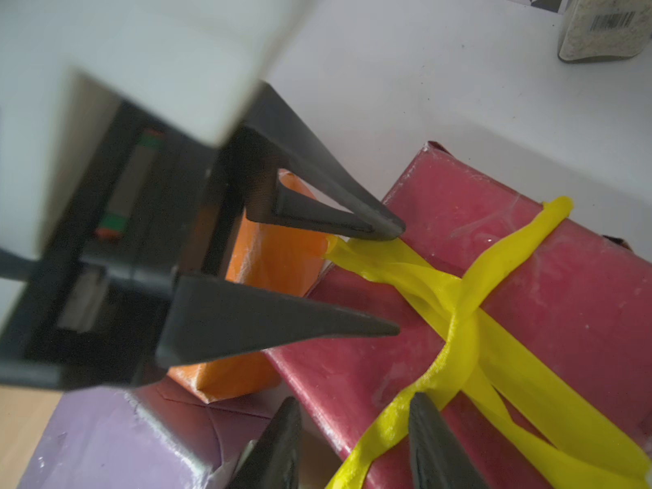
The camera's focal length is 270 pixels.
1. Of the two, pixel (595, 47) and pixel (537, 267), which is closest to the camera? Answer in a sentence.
Pixel (537, 267) is nearer.
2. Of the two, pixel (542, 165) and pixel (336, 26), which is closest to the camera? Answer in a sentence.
Pixel (542, 165) is nearer.
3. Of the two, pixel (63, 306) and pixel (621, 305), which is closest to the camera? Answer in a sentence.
Pixel (63, 306) is nearer.
